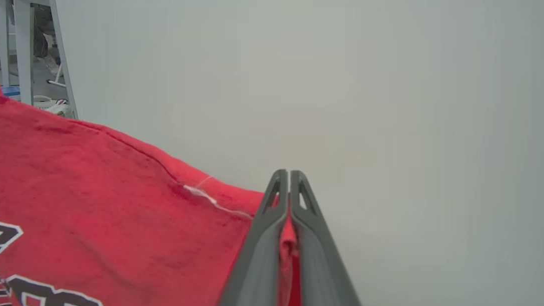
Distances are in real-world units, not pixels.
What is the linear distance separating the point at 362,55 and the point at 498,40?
0.13 m

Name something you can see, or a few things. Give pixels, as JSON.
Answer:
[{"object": "garment", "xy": [86, 199]}]

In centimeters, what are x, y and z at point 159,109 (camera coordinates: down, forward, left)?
(-8.8, 49.7, 22.4)

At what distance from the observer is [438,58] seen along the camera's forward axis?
0.25 metres

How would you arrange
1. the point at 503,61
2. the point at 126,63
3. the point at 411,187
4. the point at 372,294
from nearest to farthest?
1. the point at 503,61
2. the point at 411,187
3. the point at 372,294
4. the point at 126,63

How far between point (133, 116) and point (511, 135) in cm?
64.0

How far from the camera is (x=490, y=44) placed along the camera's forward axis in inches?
9.04

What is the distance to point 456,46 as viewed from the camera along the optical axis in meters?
0.24

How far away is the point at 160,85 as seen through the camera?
1.544 ft

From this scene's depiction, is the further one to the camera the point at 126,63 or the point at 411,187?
the point at 126,63

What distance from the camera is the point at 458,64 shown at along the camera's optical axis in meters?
0.25

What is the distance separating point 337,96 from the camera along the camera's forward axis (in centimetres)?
31.7

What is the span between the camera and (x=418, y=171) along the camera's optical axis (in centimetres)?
30.4

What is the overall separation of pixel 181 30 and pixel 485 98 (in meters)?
0.42

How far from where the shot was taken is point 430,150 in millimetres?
289

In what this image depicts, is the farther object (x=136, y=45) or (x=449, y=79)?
(x=136, y=45)

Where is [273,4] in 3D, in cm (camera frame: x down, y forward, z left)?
(-19.1, 31.5, -0.2)

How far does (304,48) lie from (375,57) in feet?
0.29
